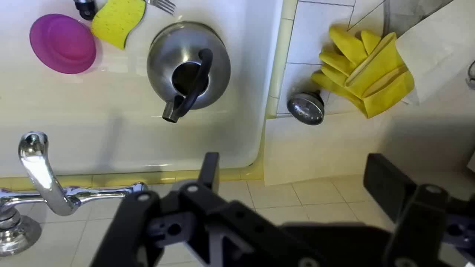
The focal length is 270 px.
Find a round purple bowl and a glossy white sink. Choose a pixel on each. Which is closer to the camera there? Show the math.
Round purple bowl: pixel (63, 44), depth ≈ 59.7 cm
Glossy white sink: pixel (238, 129), depth ≈ 70.6 cm
Depths: 59.7 < 70.6
Answer: round purple bowl
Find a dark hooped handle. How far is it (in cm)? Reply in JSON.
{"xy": [199, 81], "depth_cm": 47.0}
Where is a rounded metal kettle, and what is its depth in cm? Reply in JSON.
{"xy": [179, 52], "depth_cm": 55.9}
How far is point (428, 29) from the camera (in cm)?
48.8
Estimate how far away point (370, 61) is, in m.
0.507
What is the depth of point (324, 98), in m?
0.582
